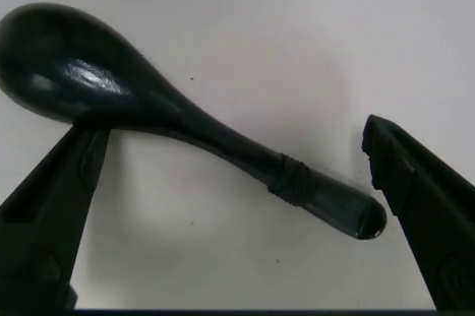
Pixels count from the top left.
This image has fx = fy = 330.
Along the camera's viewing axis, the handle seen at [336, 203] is 10 cm out.
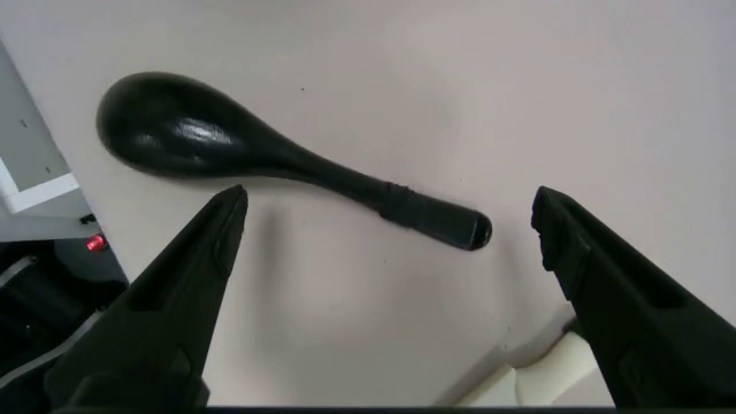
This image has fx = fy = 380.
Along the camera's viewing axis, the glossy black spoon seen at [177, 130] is 12 cm out.
